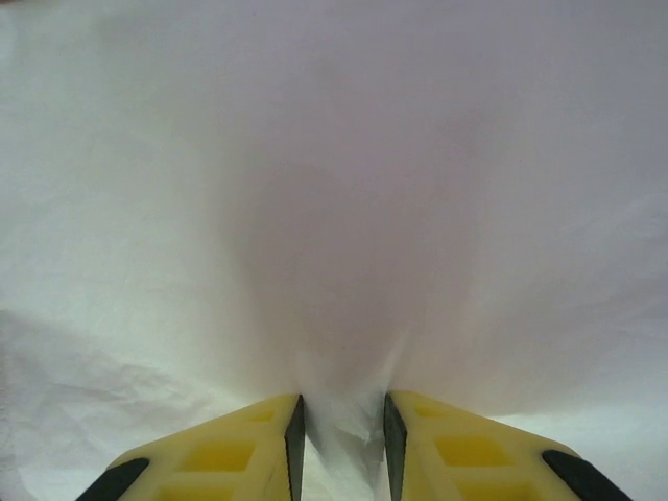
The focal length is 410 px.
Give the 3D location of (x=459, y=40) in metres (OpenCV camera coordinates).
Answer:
(0.024, -0.041, 0.079)

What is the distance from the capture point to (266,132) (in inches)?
3.32

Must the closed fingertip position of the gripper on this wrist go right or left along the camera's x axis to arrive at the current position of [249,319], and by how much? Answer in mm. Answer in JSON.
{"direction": "left", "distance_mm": 23}

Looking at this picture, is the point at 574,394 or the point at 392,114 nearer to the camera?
the point at 392,114

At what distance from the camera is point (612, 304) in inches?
3.76

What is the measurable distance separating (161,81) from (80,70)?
0.016 m

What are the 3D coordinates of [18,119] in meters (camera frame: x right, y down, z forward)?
(-0.065, -0.027, 0.082)

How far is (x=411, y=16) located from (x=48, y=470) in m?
0.141

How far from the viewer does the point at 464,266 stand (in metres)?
0.093

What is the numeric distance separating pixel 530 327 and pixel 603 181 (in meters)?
0.037

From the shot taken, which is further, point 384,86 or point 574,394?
point 574,394

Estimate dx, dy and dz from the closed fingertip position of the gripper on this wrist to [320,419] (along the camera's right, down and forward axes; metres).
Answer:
(-0.006, 0.005, 0.007)

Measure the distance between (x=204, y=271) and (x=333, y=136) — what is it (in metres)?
0.042

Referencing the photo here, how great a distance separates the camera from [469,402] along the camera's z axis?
10.4 centimetres

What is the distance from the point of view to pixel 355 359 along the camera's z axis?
0.098 meters

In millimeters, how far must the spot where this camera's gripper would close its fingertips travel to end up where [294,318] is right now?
24

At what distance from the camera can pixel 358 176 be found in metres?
0.087

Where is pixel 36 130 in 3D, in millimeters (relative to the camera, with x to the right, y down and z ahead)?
(-62, -25, 83)

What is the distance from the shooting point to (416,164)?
86mm

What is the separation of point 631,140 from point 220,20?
0.285 ft

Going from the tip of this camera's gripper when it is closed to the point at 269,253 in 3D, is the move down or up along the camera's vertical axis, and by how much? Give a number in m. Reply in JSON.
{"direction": "up", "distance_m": 0.036}

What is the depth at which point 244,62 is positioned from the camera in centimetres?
8.0

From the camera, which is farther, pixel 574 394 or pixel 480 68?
pixel 574 394

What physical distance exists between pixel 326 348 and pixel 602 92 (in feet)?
0.265

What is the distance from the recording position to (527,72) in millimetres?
80
